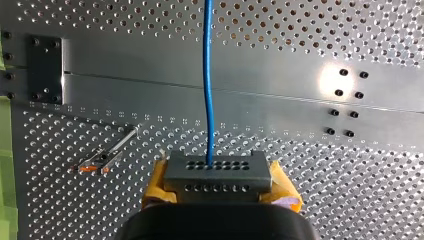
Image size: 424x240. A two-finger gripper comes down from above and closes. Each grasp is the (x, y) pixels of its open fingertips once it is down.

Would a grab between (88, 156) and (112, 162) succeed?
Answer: No

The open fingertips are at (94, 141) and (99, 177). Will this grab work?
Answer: Yes

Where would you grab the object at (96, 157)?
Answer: [[75, 154], [125, 163]]

